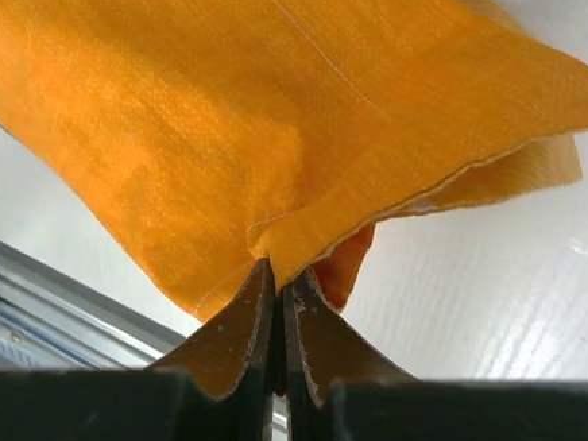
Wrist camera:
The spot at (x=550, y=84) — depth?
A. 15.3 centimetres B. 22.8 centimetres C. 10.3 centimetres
A
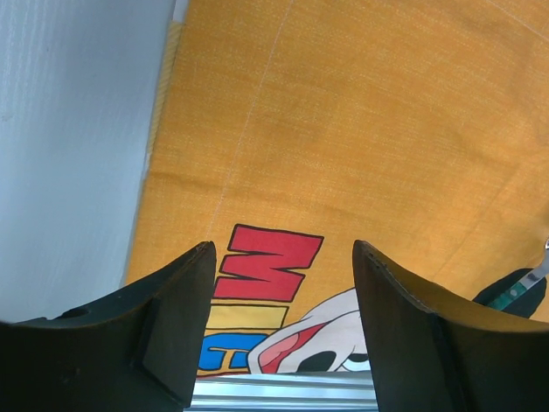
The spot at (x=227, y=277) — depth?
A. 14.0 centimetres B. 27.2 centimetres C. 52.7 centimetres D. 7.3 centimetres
B
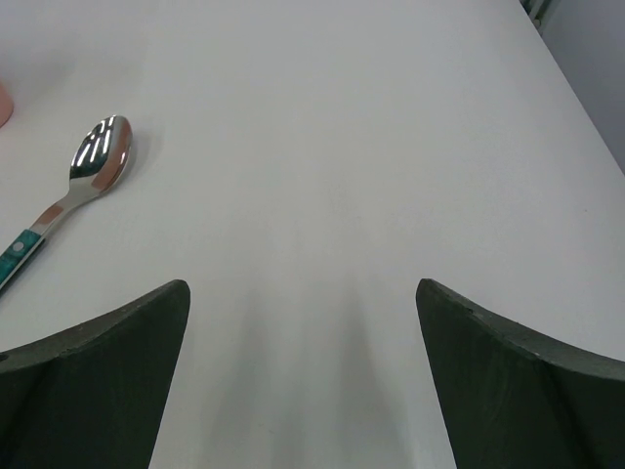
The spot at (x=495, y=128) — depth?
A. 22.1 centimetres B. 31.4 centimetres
B
